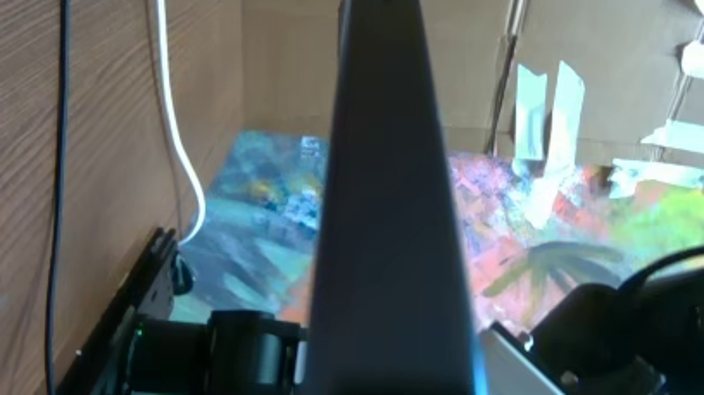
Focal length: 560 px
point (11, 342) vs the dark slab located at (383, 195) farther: point (11, 342)
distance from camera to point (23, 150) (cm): 36.5
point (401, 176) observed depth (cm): 7.1
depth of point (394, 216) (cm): 6.6
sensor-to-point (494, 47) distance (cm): 90.9
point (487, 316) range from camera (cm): 122.8
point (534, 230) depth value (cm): 109.8
